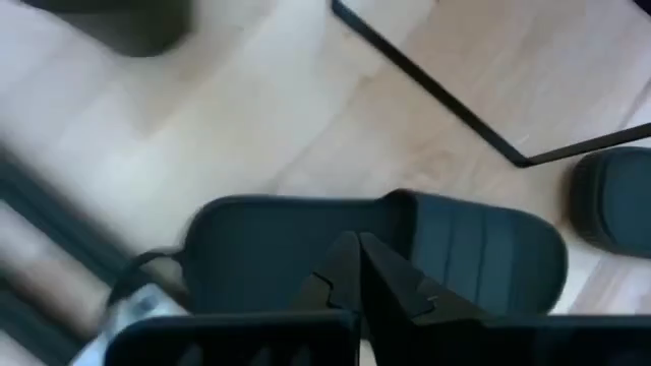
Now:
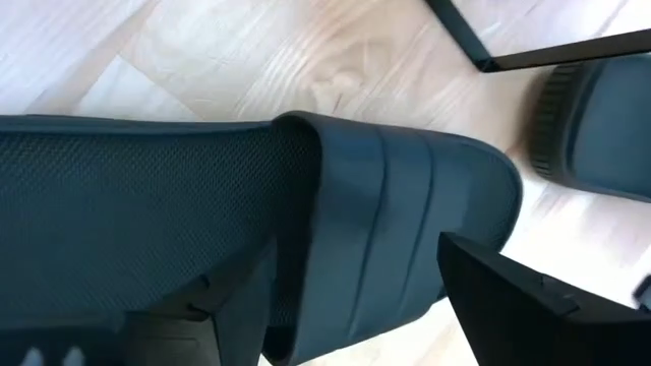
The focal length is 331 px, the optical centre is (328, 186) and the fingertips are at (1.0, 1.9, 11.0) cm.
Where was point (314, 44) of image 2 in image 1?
[402, 156]
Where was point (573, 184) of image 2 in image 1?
[618, 248]
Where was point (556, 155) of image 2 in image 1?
[592, 220]
